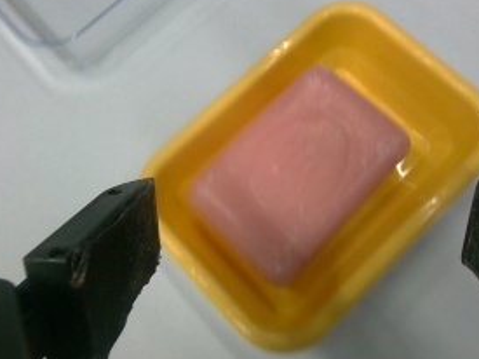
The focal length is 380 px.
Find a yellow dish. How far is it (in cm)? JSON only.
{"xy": [345, 39], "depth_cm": 16.8}
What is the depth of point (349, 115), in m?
0.142
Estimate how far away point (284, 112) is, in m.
0.145
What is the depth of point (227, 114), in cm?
15.5
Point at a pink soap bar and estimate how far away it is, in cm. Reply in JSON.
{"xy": [296, 169], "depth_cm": 13.8}
